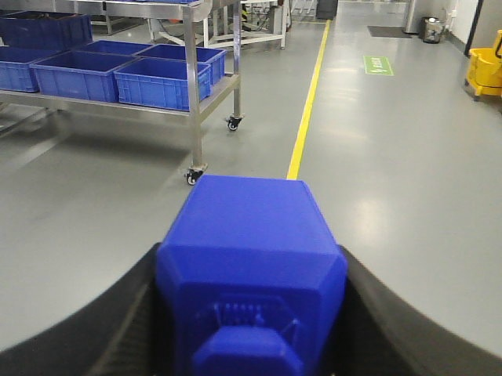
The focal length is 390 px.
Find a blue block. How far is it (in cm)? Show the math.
Position in the image: (252, 258)
Edges: (157, 275), (345, 275)
Size in pixels = 345 - 157 = 188 px
Real size: about 4.4 cm
Depth = focal length * real size / size in pixels = 390 * 4.4 / 188 = 9.1 cm
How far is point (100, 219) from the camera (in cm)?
176.7
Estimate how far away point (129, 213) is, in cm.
181.0
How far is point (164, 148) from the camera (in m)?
2.377
